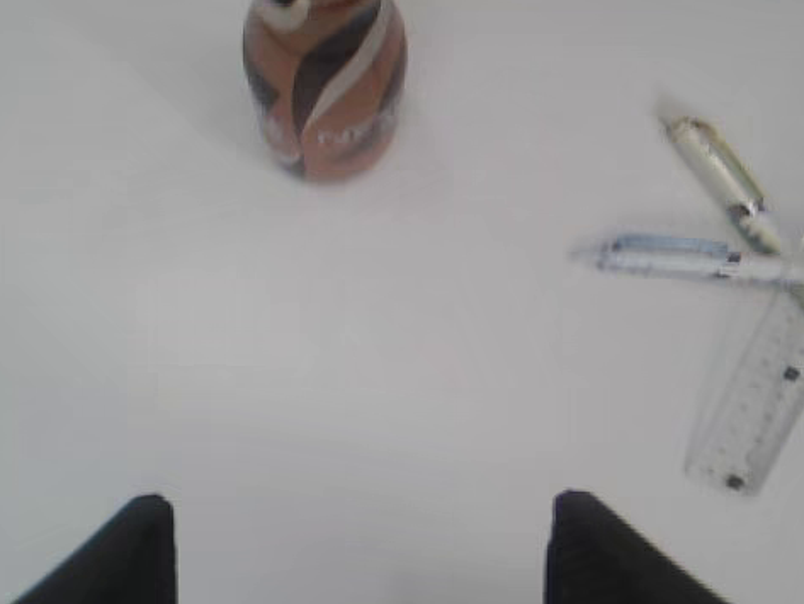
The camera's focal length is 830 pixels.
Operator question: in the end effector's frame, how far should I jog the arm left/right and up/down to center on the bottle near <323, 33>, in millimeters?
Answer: left 10 millimeters / up 67 millimeters
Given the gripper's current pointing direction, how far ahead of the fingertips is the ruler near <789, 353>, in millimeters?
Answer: approx. 216 millimeters
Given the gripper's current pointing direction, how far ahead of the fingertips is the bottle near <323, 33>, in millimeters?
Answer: approx. 150 millimeters
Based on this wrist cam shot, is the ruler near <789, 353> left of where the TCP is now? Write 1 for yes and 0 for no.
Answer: 0
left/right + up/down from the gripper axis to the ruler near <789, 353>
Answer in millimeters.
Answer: right 176 millimeters / down 58 millimeters
